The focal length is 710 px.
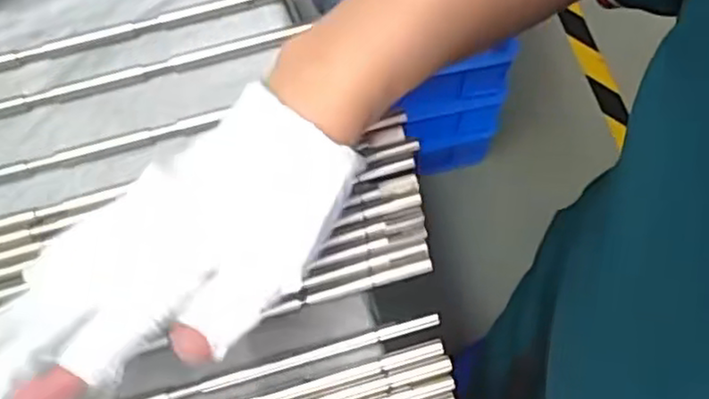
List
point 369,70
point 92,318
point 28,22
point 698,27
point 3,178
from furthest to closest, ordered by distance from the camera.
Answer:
1. point 28,22
2. point 3,178
3. point 369,70
4. point 92,318
5. point 698,27

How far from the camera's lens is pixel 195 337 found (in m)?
0.245

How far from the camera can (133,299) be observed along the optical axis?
26.7 centimetres

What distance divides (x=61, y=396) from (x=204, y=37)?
0.660ft

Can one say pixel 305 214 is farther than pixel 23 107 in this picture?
No

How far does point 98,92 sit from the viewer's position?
369 millimetres

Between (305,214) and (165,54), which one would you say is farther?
(165,54)

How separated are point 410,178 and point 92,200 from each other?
151mm

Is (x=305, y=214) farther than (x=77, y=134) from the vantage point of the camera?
No

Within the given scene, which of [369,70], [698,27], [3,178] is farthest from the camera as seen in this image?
[3,178]

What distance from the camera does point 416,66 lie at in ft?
0.985

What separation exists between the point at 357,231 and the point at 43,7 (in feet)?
0.691

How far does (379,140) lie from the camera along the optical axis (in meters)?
0.347

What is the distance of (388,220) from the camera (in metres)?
0.332

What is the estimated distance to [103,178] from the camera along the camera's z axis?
1.145 feet

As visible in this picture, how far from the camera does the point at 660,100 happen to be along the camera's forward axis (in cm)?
21.9

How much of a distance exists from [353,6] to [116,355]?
0.168 m

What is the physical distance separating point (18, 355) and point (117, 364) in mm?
43

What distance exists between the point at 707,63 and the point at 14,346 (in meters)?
0.259

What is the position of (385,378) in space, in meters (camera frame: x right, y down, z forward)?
(0.014, 0.078, 0.305)

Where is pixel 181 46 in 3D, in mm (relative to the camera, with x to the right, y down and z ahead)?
(-88, -78, 374)

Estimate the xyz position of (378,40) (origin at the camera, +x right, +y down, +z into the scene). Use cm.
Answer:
(1.0, -6.5, 29.5)

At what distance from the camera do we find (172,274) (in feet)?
0.881
